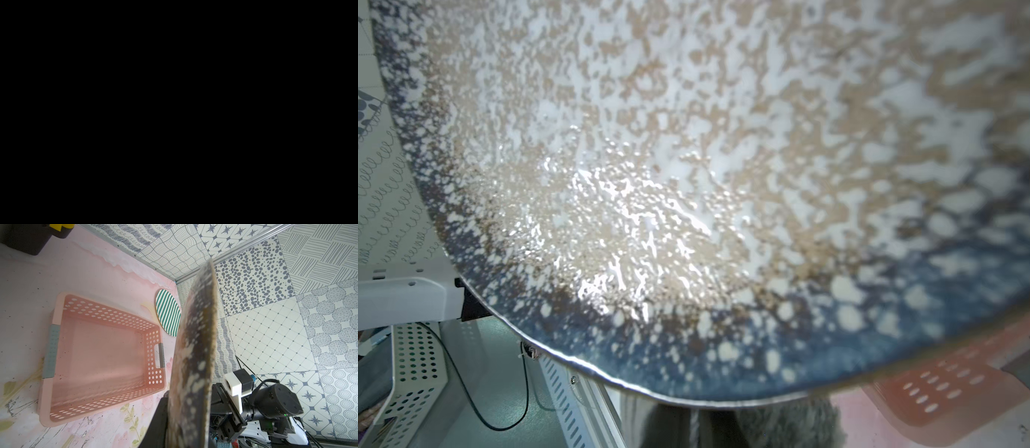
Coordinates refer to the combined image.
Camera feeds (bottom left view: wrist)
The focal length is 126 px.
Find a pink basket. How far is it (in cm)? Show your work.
Position in the image: (101, 355)
Opposite edges: (44, 358), (165, 376)
Apparent size = √((165 − 44)² + (376 − 358)²) = 122 px
Real size ≈ 29.6 cm
Distance = focal length × real size / apparent size = 126 × 29.6 / 122 = 30.6 cm
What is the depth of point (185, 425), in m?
0.05
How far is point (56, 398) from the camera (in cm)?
24.8
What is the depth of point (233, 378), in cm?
25.2
